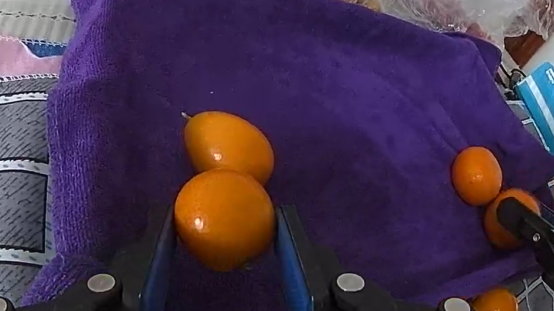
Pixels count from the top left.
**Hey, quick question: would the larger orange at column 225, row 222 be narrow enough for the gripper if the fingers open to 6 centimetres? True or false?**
True

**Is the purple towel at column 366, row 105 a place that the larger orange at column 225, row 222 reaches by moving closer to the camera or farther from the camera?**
farther

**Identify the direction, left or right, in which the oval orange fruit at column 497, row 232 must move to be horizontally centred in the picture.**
left

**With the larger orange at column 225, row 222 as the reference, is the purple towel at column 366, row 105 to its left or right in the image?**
right

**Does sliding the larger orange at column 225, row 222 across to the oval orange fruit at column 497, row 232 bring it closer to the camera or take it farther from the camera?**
farther

